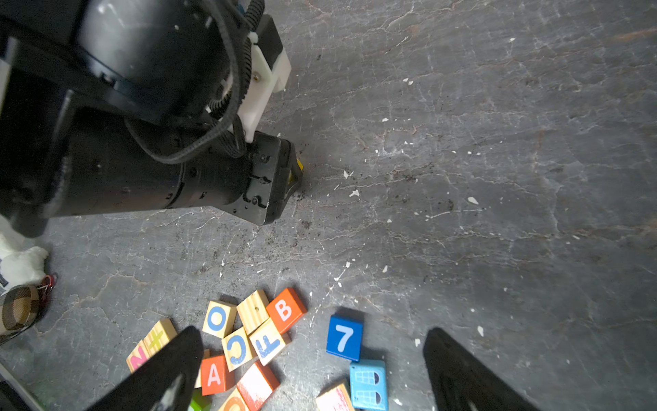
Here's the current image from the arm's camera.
Input: Estimate the camera's range to the blue cube near (368, 386).
Output: 18.6 cm, roughly.
Input: Estimate the camera's range to the plain wooden block near (252, 309).
Output: 24.0 cm, roughly.
Input: Tell me the up/down offset of the blue cube near (368, 386) relative to the end effector's line of sight in the wrist image.
Output: The blue cube near (368, 386) is 11.8 cm down.
Input: Does the blue cube near (368, 386) lie left or right of the jaws?
Output: I'm going with right.
Input: How far left/right must the TCP travel to sit in line with the plain wooden block near (252, 309)?
Output: For the plain wooden block near (252, 309): 6.9 cm to the left.
